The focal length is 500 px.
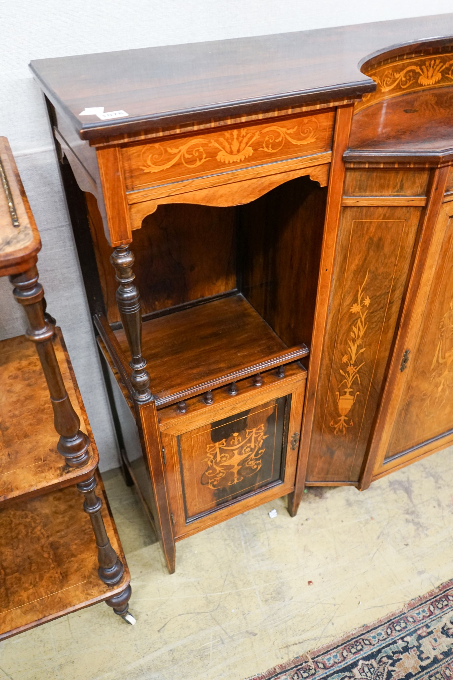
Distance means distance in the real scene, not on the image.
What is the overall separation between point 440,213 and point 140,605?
1.38 m

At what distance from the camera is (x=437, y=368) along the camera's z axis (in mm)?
1513

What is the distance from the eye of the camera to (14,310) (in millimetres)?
1379

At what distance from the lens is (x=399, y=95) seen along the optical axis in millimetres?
1320

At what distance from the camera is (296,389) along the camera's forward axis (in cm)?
135

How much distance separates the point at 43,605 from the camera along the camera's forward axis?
124 centimetres

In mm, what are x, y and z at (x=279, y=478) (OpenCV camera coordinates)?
(170, 443, 1580)

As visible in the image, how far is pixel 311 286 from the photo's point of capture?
121 cm

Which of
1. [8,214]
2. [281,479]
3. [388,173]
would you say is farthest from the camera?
[281,479]

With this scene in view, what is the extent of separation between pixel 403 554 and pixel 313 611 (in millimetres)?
365

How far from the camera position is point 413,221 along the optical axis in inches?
44.5

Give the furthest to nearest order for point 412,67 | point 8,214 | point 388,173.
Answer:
point 412,67
point 388,173
point 8,214

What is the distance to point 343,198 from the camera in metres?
1.09

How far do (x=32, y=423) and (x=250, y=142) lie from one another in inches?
29.3

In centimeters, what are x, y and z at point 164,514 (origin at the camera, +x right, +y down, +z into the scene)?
(-17, 49, 138)

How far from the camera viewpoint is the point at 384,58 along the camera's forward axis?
118 centimetres

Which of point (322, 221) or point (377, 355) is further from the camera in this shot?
point (377, 355)

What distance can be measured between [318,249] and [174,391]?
48 centimetres

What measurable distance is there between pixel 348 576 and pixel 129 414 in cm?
87

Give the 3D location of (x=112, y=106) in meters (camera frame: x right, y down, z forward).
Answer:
(-0.19, -0.39, 0.82)

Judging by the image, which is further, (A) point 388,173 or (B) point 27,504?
(B) point 27,504

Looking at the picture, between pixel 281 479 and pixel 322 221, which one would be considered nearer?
pixel 322 221

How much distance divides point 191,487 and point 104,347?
47 cm
